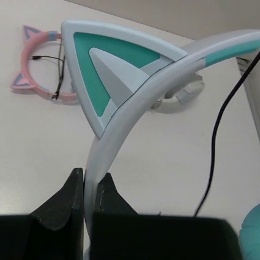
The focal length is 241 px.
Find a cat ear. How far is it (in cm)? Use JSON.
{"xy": [106, 67], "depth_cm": 10.6}
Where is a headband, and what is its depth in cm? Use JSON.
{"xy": [109, 131], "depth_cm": 11.4}
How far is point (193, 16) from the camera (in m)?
0.73
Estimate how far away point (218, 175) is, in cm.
64.8
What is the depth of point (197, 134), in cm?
67.1
